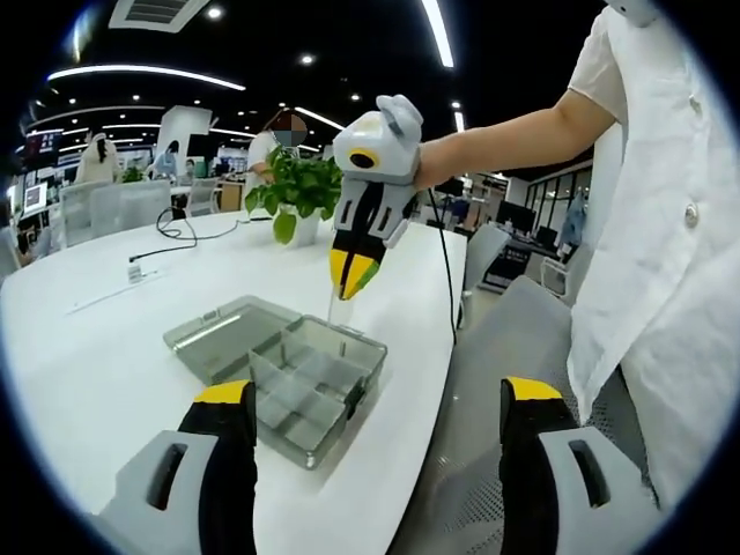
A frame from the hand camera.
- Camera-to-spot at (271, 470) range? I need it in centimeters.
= 14.3
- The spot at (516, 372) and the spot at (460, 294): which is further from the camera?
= spot at (460, 294)
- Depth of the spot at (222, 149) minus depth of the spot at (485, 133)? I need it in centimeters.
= 375.7
